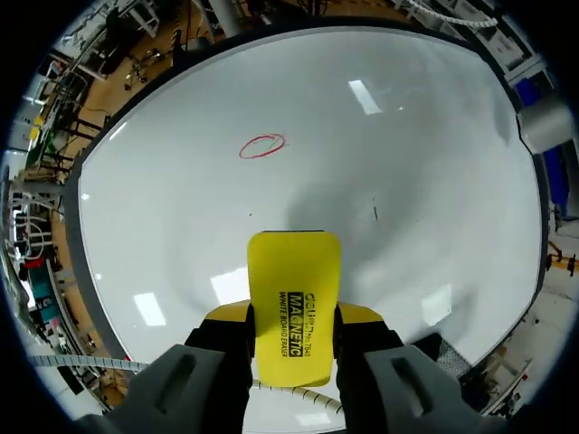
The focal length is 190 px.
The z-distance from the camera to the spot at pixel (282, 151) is 15.6 centimetres.
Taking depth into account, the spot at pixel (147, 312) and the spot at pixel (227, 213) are 18.2 centimetres apart.
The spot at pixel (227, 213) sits 16.0 centimetres from the camera.
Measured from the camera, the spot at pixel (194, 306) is 16.6 centimetres away.
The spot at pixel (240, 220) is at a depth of 16.0 centimetres.
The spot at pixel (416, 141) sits 14.7 centimetres from the camera.
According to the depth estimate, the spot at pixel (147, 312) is 17.2 centimetres from the camera.
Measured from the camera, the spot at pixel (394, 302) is 15.3 centimetres away.
